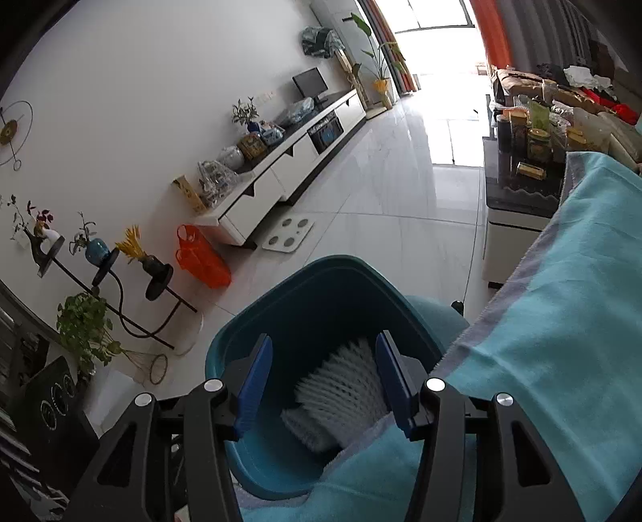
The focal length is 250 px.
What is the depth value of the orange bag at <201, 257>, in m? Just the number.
1.34
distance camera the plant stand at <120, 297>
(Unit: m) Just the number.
1.01
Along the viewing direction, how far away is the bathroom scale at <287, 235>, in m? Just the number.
1.50
